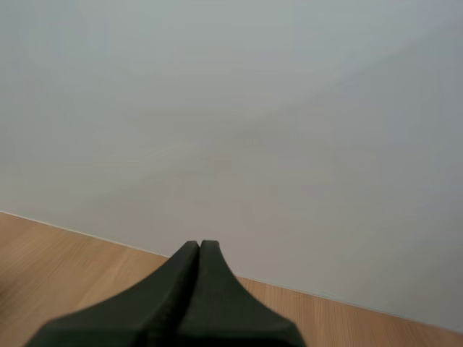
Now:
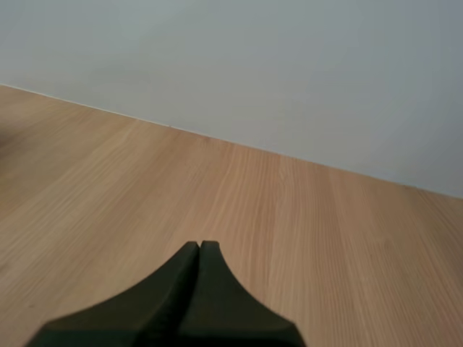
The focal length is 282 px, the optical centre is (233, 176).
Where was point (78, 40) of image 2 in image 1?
[75, 182]
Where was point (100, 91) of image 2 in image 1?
[94, 222]
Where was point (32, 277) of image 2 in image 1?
out of view
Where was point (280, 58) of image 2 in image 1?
[258, 205]
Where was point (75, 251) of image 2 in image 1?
out of view
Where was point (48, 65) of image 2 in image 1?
[48, 199]
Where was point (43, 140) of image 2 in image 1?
[34, 289]
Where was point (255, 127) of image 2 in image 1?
[240, 259]
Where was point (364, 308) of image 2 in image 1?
out of view
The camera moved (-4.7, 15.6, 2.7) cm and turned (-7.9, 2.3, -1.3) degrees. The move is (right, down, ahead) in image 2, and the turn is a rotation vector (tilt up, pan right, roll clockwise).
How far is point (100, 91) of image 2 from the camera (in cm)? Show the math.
Match in image 1: (94, 222)
Lens distortion: small
Corrected for the turn = (94, 222) rotated by (7.9, -2.3, 1.3) degrees = (81, 180)
Shift in y = 180 - 91 = 89 px
Pixels from centre = 180 - 176 = 4 px
Depth = (focal length × move down - pixels from centre × move ahead) / shift = (282 × 15.6 - 4 × 2.7) / 89 = (4399.2 - 10.8) / 89 = 4388.4 / 89 = 49.3 cm
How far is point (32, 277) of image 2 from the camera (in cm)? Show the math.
Match in image 1: out of view, so can't triangulate
Depth by eye ≈ 23.0 cm
